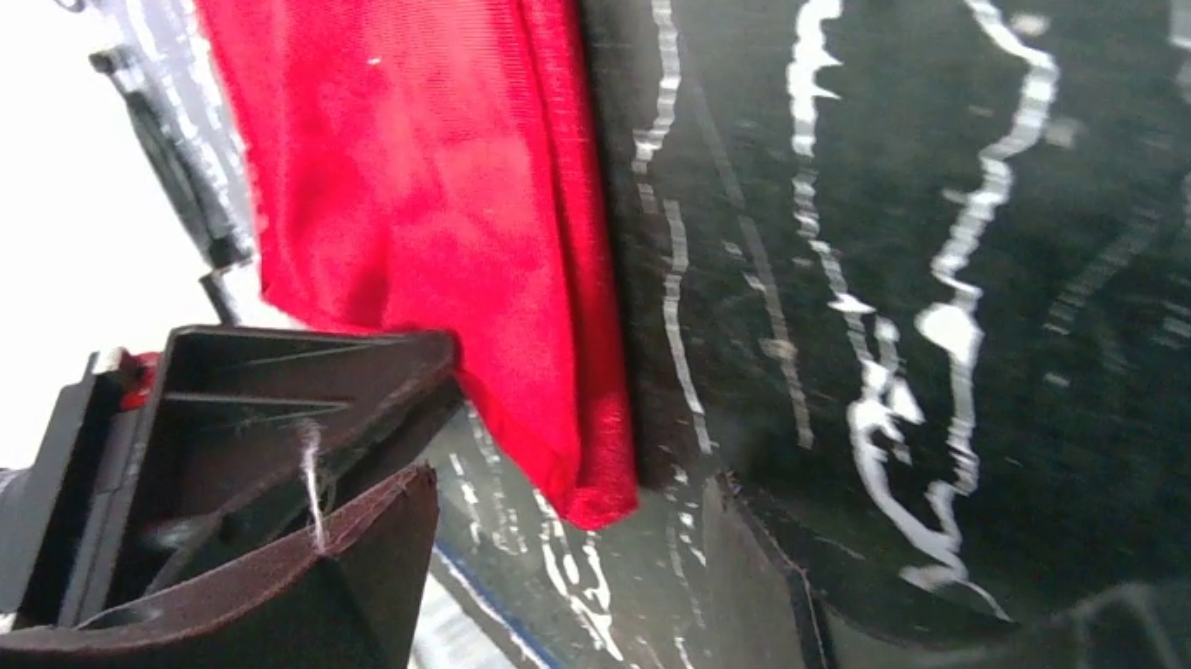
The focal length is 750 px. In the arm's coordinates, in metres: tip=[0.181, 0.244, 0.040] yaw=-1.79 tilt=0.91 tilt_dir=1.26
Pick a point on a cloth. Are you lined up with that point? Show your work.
Cloth: at (404, 75)
Going straight down, the gripper lands at: (670, 419)
Offset right in the picture ≈ -0.086 m
Offset up in the picture ≈ 0.047 m
Picture right, in the arm's axes = (cos(yaw), sin(yaw)) = (cos(-1.79), sin(-1.79)) = (-0.217, -0.976)
Picture up, in the arm's axes = (-sin(yaw), cos(yaw)) = (0.976, -0.217)
Move = offset right * picture right + offset up * picture up = -0.086 * (-0.217, -0.976) + 0.047 * (0.976, -0.217) = (0.065, 0.074) m
Target = tip + move = (0.181, 0.244) + (0.065, 0.074) = (0.246, 0.318) m
Length of the move = sqrt(0.065^2 + 0.074^2) = 0.098 m
Lined up (within 0.02 m)? 0.098 >= 0.02, so no
